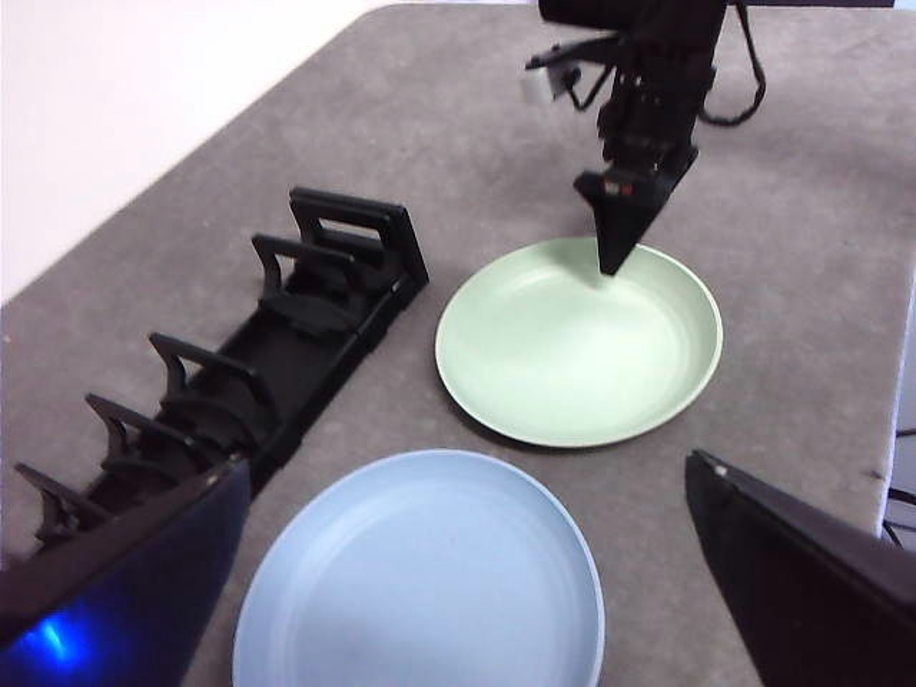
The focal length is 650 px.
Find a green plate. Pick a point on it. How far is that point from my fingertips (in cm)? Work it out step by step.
Where the fingertips would meet: pixel (468, 475), depth ≈ 13.3 cm
Green plate: pixel (561, 354), depth ≈ 47.6 cm
Forward = object depth - fingertip depth = 47.6 - 13.3 = 34.3 cm
Right of the fingertips ≈ 6.8 cm
Down from the fingertips ≈ -2.0 cm
Distance = √(forward² + right² + down²) = √(34.3² + 6.8² + (-2.0)²) = 35.0 cm
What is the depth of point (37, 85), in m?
0.656
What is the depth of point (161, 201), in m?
0.752
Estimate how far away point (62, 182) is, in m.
0.700
